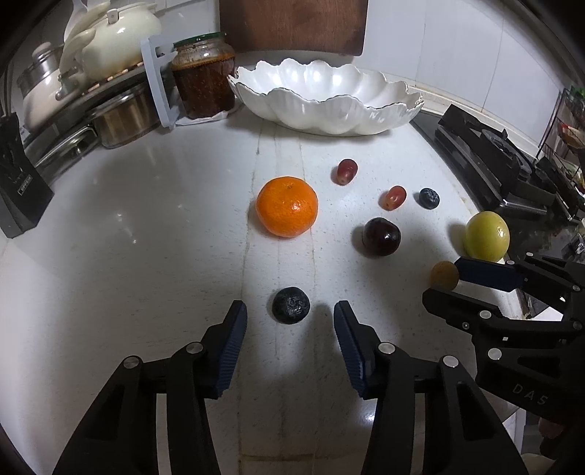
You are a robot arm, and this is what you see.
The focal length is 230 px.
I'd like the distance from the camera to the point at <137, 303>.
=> About 13.6 centimeters.
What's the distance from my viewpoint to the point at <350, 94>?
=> About 34.1 centimeters.
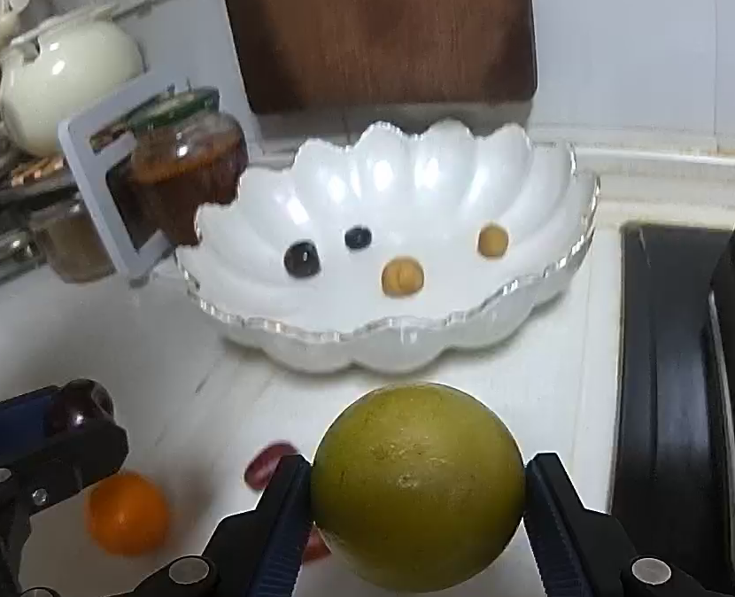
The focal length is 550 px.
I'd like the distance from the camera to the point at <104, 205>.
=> About 42.5 centimeters.
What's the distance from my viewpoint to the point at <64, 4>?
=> About 52.4 centimeters.
